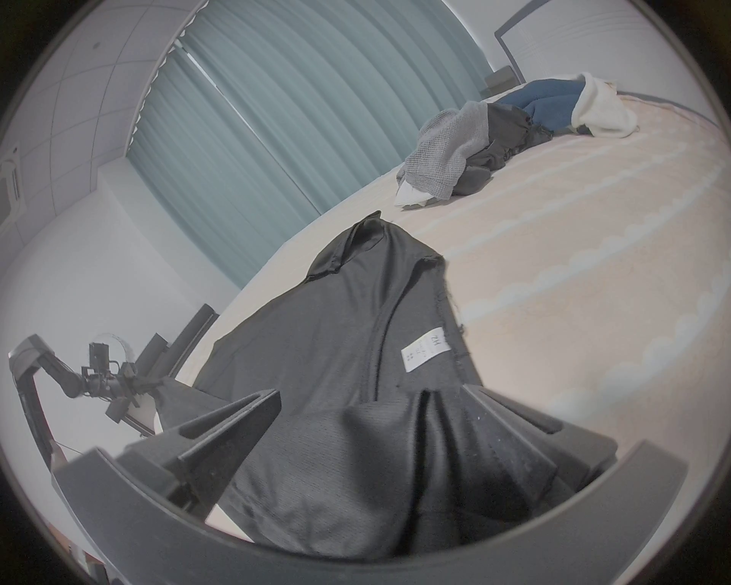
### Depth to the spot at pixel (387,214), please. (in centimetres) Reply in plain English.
In this image, the depth of the spot at pixel (387,214) is roughly 38.0 cm.

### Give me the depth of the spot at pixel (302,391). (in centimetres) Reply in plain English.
The spot at pixel (302,391) is at a depth of 15.9 cm.

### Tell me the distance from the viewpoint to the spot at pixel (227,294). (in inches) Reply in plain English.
The spot at pixel (227,294) has a depth from the camera of 85.7 in.

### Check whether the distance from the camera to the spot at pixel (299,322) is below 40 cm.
Yes.

